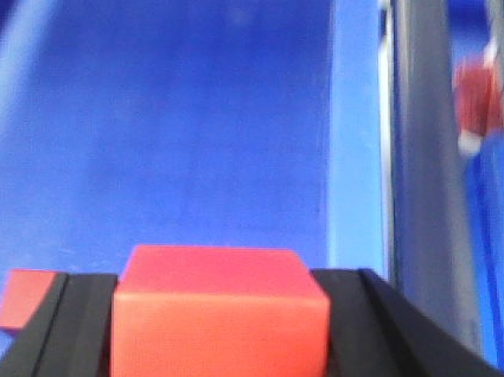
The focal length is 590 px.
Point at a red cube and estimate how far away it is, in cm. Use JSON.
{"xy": [216, 347], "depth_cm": 9.1}
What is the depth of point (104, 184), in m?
0.406
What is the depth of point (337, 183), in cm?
21.2
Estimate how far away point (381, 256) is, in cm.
19.7
